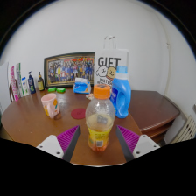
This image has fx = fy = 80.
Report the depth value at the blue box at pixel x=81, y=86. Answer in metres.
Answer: approx. 0.620 metres
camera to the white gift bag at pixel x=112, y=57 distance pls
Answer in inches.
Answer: approx. 18.0 inches
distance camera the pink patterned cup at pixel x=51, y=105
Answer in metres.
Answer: approx. 0.327 metres
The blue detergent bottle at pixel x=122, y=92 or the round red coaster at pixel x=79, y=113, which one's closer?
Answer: the blue detergent bottle
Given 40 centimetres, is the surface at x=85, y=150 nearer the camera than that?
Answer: yes
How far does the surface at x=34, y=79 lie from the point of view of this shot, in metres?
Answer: approx. 0.721 metres
